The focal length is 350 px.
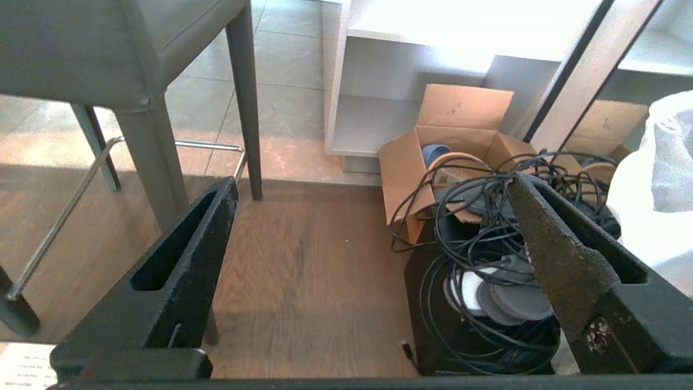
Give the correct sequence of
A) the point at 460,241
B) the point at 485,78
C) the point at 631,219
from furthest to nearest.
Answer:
the point at 485,78 > the point at 460,241 > the point at 631,219

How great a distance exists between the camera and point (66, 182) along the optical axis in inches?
38.12

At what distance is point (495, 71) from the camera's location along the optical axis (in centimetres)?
118.7

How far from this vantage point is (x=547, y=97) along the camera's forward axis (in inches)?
37.33

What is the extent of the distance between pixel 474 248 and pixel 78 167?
3.640 feet

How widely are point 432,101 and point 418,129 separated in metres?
0.09

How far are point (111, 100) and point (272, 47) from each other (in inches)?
61.83

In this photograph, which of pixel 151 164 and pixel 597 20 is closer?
pixel 151 164

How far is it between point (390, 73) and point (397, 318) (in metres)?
0.82

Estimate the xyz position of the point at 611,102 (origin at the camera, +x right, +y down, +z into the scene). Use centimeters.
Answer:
(73.2, -26.5, 96.8)

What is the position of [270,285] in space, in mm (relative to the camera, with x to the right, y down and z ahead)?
(-188, 208, 823)

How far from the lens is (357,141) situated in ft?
3.47

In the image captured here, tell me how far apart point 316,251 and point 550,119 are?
73.0 cm

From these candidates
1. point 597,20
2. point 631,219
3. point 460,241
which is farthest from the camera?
point 597,20

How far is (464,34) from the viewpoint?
2.735 ft

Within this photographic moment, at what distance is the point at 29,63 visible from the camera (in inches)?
12.20

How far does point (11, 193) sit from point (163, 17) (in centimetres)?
92.9

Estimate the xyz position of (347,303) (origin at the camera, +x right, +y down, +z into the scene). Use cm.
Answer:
(-0.7, 25.0, 81.9)

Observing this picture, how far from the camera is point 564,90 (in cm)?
91.3

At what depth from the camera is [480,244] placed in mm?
590

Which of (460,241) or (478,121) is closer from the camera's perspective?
(460,241)

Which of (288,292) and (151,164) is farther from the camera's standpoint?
(288,292)

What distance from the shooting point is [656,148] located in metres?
0.53
